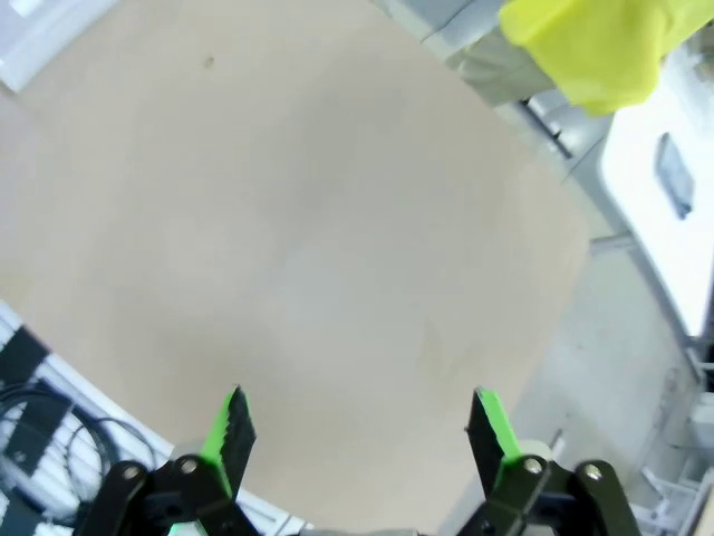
Q: For the spot at (x=93, y=121) and the spot at (x=288, y=41), which is farther from the camera?
A: spot at (x=288, y=41)
Q: Looking at this photo, is the spot at (x=66, y=386) farther from the camera than the spot at (x=479, y=59)? Return a boolean.
A: false
Q: Where along the depth axis is the spot at (x=438, y=108), counting from the camera, in inches? Digits only.
A: 20
